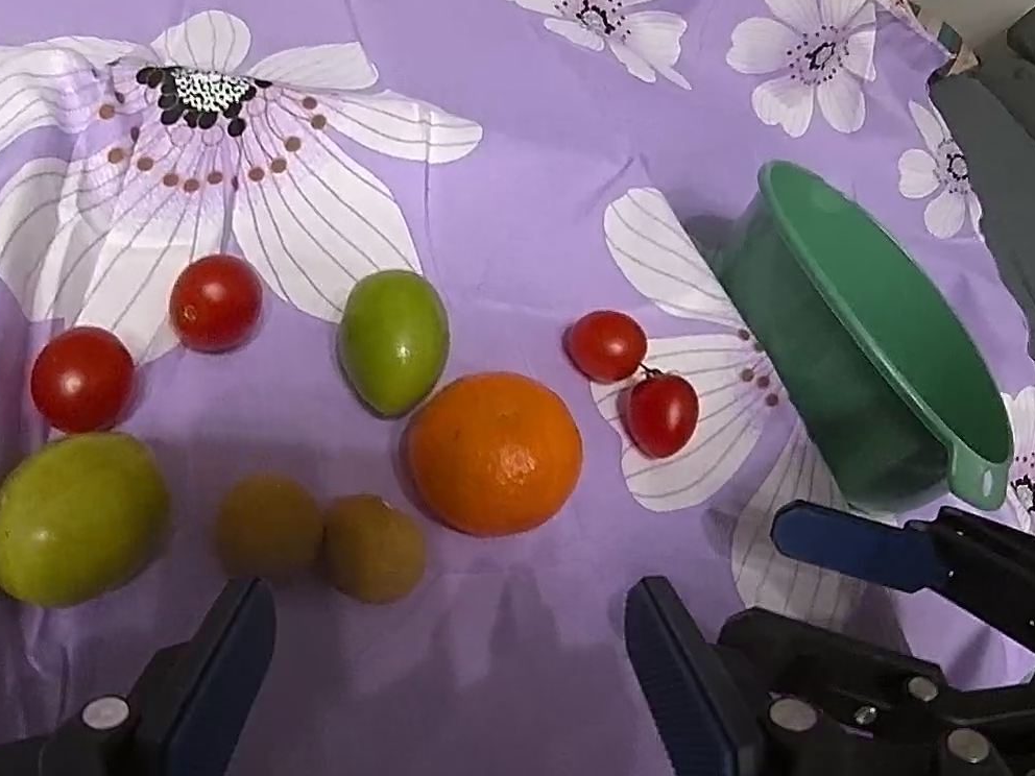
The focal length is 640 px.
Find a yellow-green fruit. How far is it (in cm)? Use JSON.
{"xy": [267, 525], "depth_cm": 14.0}
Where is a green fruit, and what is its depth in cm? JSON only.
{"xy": [76, 520], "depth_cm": 11.0}
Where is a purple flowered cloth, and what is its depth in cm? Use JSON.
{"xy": [99, 17], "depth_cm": 24.7}
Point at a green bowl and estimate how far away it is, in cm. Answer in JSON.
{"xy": [882, 369], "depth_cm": 20.6}
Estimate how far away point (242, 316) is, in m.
0.174
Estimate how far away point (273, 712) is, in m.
0.133
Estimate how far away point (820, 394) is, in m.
0.235
